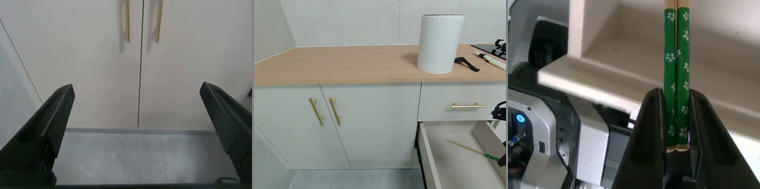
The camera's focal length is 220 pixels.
### How much farther than the spot at x=598, y=94 is the spot at x=724, y=20 from the camera?
a. 88 millimetres b. 58 millimetres c. 196 millimetres d. 131 millimetres
b

### How far off is the spot at x=643, y=54 from whoever took this picture?
a. 367 millimetres b. 52 millimetres c. 191 millimetres d. 100 millimetres
a

### What depth would a depth sensor at the camera report for the spot at x=623, y=44?
a. 1644 millimetres b. 382 millimetres c. 792 millimetres d. 3413 millimetres
b

### How do the spot at x=707, y=39 and the spot at x=553, y=80 compare, which is closer to the camera?
a. the spot at x=553, y=80 b. the spot at x=707, y=39
a

### How far away from the viewer does the spot at x=718, y=62 sit?
a. 607 millimetres b. 380 millimetres
b

### what's the real distance the spot at x=718, y=62 to the spot at x=553, y=80
a. 264 millimetres b. 433 millimetres
a

